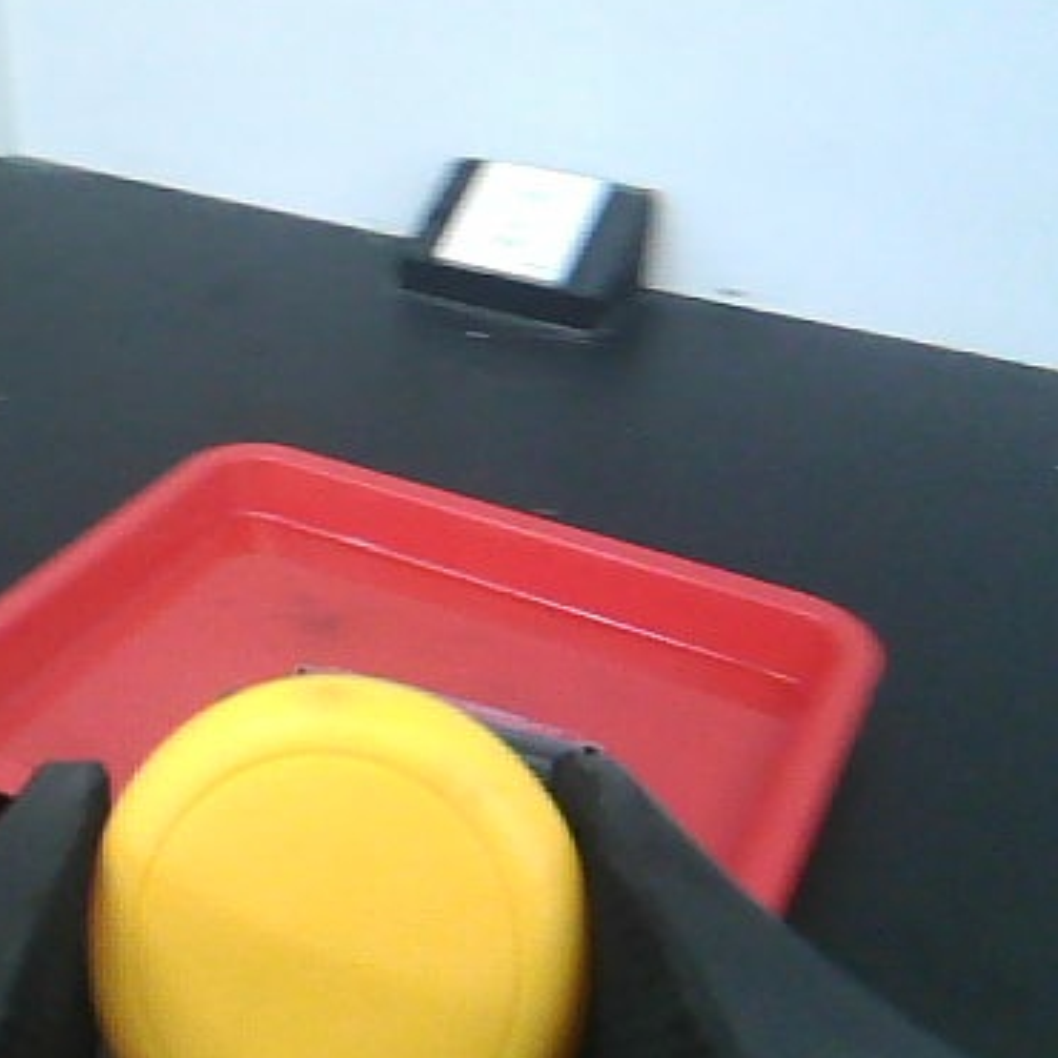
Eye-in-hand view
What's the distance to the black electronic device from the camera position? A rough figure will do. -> 36 inches
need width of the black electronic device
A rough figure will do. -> 6 inches
